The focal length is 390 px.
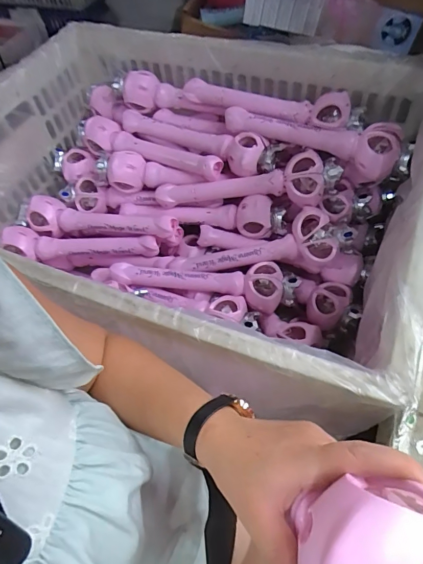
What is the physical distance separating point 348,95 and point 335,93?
0.149 feet

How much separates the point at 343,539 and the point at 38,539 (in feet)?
0.551

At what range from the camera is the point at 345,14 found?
729 millimetres

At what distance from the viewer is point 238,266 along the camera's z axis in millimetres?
770

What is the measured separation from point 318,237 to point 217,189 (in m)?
0.219

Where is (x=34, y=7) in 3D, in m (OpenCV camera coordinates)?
(-0.686, -1.065, 1.509)

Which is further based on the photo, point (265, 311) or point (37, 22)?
point (37, 22)

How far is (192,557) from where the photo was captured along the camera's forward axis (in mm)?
349

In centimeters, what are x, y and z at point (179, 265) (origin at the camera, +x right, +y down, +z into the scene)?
(-6.6, -3.4, 79.0)

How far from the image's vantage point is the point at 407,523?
0.172 metres

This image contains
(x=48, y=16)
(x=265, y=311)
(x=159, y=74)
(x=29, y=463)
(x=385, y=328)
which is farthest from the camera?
(x=48, y=16)

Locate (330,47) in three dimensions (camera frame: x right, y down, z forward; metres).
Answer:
(0.222, -0.438, 0.725)

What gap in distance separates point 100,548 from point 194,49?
837 mm

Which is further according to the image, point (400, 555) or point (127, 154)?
point (127, 154)

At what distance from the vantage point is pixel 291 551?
212 millimetres

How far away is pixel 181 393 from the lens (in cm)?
32.0

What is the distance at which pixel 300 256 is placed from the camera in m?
0.743

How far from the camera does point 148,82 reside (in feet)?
2.680

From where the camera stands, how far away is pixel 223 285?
0.752 metres

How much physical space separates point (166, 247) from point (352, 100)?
478 millimetres

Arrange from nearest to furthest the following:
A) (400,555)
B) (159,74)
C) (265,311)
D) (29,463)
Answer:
(400,555)
(29,463)
(265,311)
(159,74)

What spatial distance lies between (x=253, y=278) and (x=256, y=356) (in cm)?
34.0

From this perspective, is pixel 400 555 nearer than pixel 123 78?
Yes
